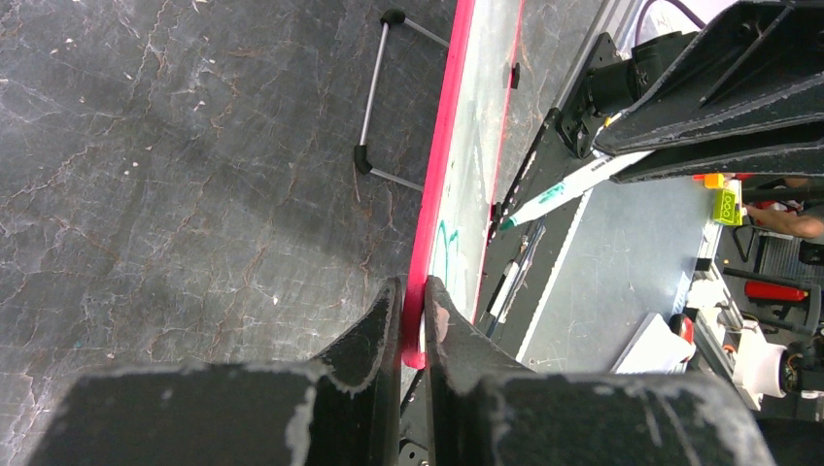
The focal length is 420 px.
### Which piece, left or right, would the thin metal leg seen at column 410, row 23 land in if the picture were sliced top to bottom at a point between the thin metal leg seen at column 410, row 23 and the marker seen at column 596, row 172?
left

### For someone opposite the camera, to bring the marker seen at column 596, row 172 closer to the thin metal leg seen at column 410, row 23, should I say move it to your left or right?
right

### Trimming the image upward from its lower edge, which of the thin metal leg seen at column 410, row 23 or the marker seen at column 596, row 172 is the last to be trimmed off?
the thin metal leg

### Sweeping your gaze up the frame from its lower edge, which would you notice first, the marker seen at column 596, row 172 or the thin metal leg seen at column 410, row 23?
the marker

